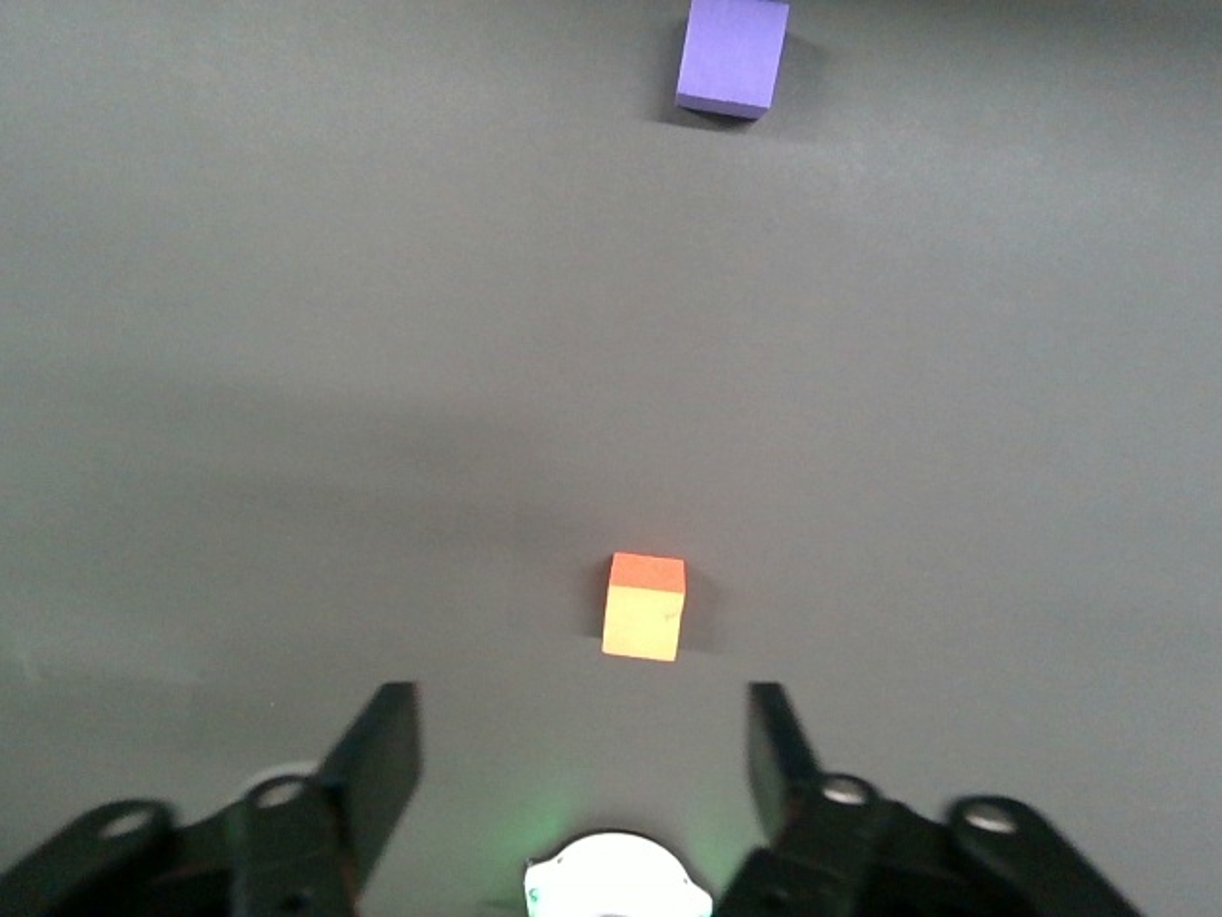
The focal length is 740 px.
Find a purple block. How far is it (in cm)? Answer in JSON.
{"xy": [736, 37], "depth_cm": 46.3}
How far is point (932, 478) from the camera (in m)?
0.60
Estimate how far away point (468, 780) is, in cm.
72.2
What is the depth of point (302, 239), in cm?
57.5
